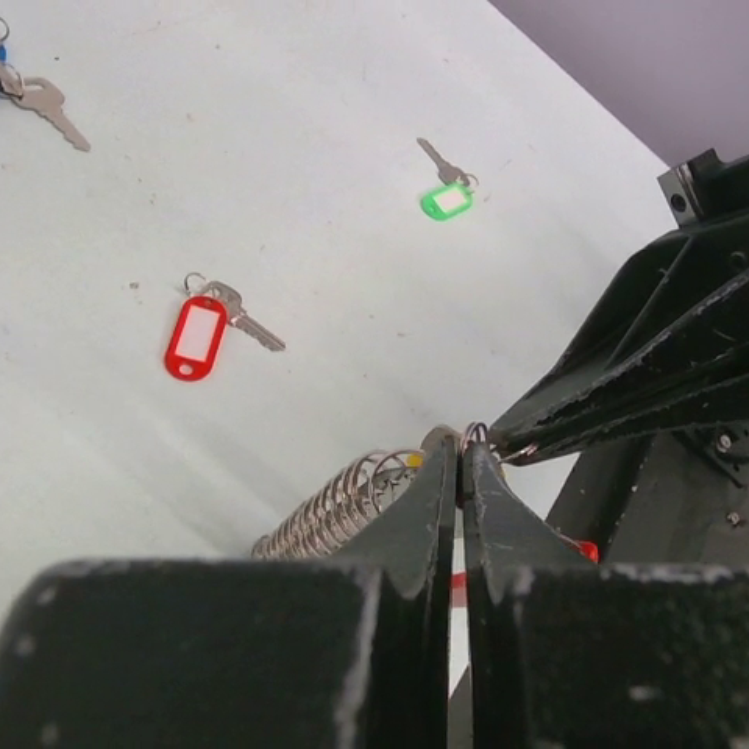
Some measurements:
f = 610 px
If this photo were turned upside down, which would then appear higher in it: the red-tagged key at pixel x=202, y=323 or the silver key at pixel x=448, y=172? -> The red-tagged key
Wiping the photo from its left edge toward its right edge, which gets reached sooner, the silver key at pixel x=448, y=172 or the red-tagged key at pixel x=202, y=323? -> The red-tagged key
Which fits the blank to make this false, closer to or farther from: 'the red-tagged key at pixel x=202, y=323 is ___ the camera than the silver key at pixel x=448, y=172'? -> Farther from
If you covered the left half of this photo with your hand, would most of the red-tagged key at pixel x=202, y=323 still be visible? -> No
After exchanging the positions of the silver key at pixel x=448, y=172 and the red-tagged key at pixel x=202, y=323, would the camera see the red-tagged key at pixel x=202, y=323 as the nearer of the two? -> No
